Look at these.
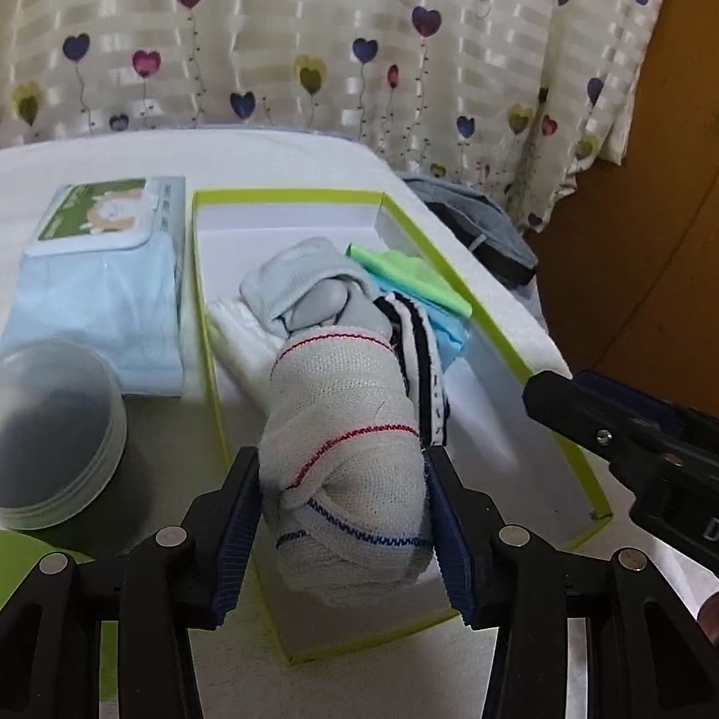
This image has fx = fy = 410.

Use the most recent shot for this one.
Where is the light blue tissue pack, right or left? left
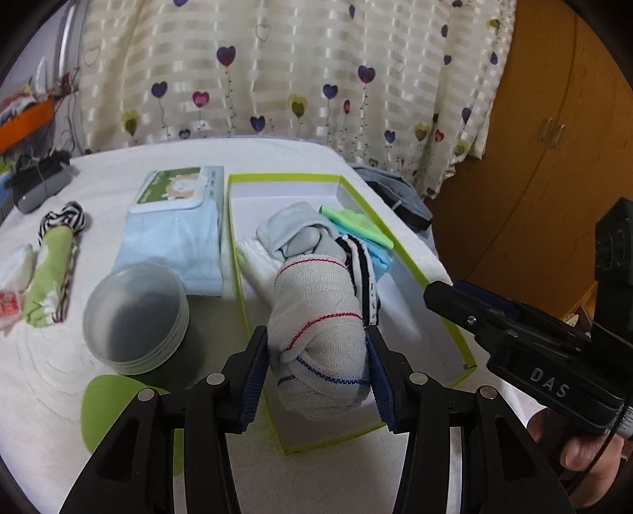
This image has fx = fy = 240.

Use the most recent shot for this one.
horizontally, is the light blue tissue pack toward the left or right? left
